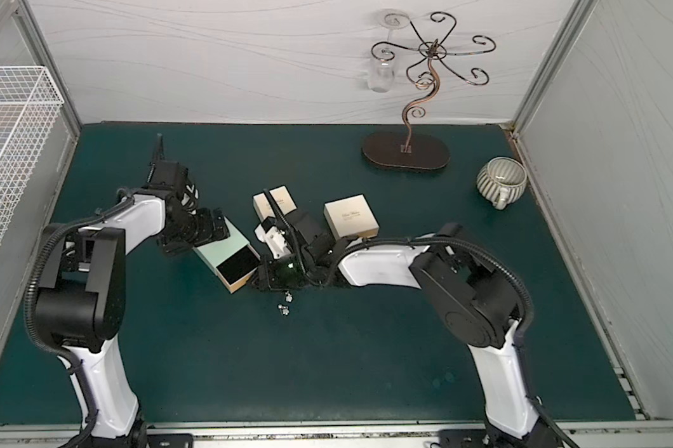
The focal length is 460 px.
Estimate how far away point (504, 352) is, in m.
0.57
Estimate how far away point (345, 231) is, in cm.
99.8
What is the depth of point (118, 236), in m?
0.53
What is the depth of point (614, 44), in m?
0.94
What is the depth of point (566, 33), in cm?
103.8
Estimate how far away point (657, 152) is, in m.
0.83
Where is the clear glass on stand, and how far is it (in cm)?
(381, 65), 105.4 cm
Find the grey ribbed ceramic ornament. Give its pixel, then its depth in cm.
(503, 179), 110.9 cm
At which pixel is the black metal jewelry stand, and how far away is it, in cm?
(426, 152), 117.3 cm
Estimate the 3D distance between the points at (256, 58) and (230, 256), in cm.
49.6
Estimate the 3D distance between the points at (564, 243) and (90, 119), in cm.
122.3
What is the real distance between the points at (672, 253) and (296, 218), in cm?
64.2
